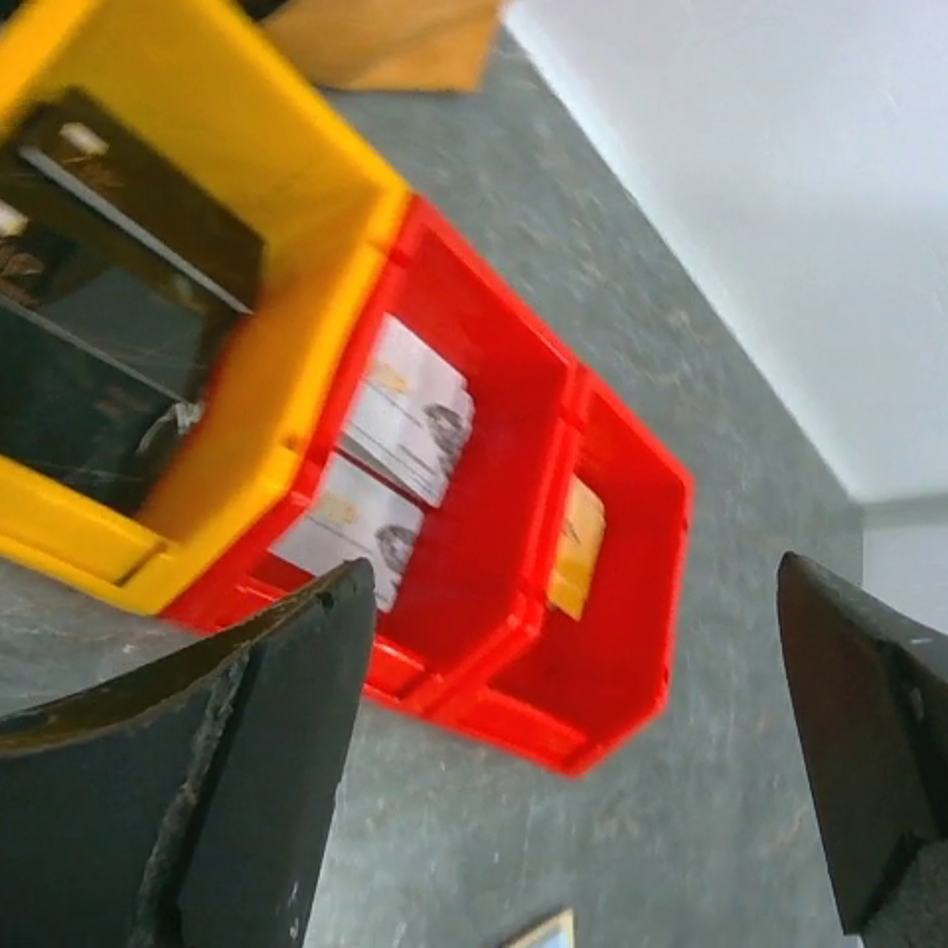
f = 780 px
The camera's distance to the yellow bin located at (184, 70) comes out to 261 mm.
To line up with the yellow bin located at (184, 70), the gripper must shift left.
